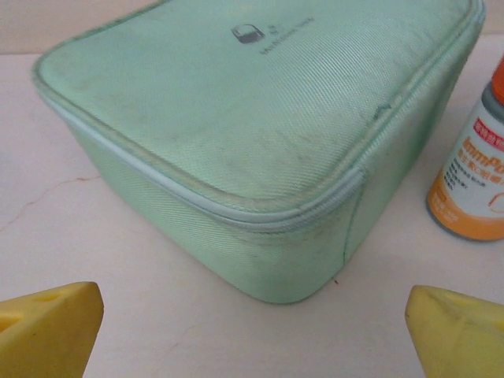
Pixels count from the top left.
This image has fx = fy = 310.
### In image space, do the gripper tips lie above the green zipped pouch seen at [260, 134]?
no

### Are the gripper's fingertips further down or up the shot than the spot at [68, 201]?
down

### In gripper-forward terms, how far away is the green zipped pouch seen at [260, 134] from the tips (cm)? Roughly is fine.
6 centimetres

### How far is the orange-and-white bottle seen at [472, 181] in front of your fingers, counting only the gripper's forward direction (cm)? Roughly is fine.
8 centimetres

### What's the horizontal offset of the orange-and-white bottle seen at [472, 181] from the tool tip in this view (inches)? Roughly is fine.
5 inches to the right

